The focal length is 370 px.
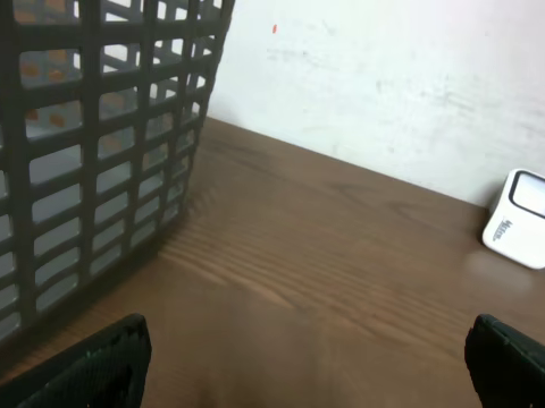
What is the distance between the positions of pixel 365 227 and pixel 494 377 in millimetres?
377

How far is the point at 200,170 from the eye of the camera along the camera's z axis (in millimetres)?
476

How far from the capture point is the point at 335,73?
567 mm

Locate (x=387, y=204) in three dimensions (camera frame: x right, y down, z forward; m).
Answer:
(0.164, 0.001, 0.511)

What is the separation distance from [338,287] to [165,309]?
0.517 feet

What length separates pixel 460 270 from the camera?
1.365 ft

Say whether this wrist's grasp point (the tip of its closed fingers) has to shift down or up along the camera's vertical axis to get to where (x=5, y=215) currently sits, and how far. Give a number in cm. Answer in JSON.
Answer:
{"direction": "up", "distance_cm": 2.8}

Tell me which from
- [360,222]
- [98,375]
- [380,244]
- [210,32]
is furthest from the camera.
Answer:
[360,222]

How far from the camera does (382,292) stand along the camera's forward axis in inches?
14.04

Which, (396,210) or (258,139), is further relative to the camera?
(258,139)

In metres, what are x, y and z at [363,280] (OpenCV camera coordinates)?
(0.093, 0.078, 0.367)

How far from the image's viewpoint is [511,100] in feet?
1.66

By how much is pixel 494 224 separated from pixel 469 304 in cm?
14.9

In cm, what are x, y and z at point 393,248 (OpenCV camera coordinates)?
(14.3, 5.3, 42.5)

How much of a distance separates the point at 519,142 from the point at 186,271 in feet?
1.70

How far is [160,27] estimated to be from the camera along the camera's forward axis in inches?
7.76

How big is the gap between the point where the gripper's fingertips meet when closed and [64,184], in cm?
14.9

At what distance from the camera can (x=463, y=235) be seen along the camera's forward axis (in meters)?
0.49

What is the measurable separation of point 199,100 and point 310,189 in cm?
25.4

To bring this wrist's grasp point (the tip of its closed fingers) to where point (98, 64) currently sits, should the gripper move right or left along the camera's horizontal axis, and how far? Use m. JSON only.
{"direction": "left", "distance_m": 0.085}

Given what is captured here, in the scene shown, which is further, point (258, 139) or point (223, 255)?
point (258, 139)

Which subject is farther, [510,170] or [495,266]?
[510,170]

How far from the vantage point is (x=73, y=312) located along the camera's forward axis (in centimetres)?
27.3

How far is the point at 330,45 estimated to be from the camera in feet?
1.81

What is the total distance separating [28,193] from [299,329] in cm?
21.2

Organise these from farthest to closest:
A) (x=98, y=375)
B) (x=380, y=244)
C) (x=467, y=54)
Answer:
1. (x=467, y=54)
2. (x=380, y=244)
3. (x=98, y=375)

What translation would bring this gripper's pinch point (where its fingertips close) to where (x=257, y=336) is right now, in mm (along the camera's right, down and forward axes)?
(-19, 69, 193)
